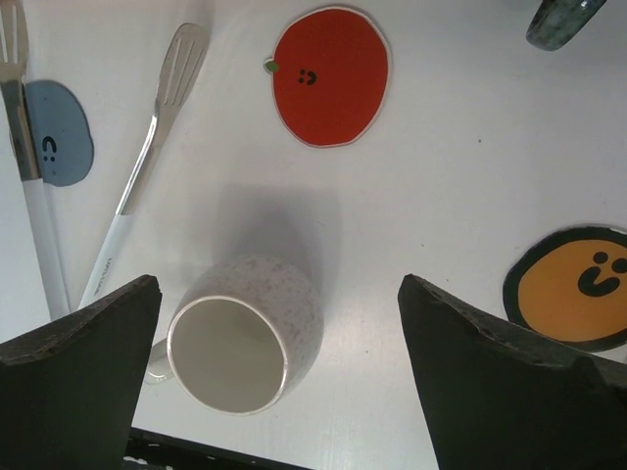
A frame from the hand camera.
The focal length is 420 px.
If the gripper ignored the item closer to the image's top edge, which of the green mug at (558, 29) or the cream mug at (238, 350) would it pick? Format: JSON
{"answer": "the cream mug"}
In a nearest-first ordering of the cream mug at (238, 350) and the green mug at (558, 29) by distance from the camera, would placing the green mug at (558, 29) second be correct or wrong? Format: JSON
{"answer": "wrong"}
Would a robot be mistaken if it reported that the cream mug at (238, 350) appears right of the green mug at (558, 29) in the camera image? Format: JSON
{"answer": "yes"}
If this image were mirrored top-to-bottom, would the cream mug at (238, 350) then be to the right or left of the green mug at (558, 29)? Format: JSON
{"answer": "left"}
First claim: the cream mug at (238, 350) is closer to the camera than the green mug at (558, 29). Second claim: the green mug at (558, 29) is closer to the camera than the cream mug at (238, 350). Which should be rejected, the first claim or the second claim? Format: JSON
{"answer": "the first claim"}
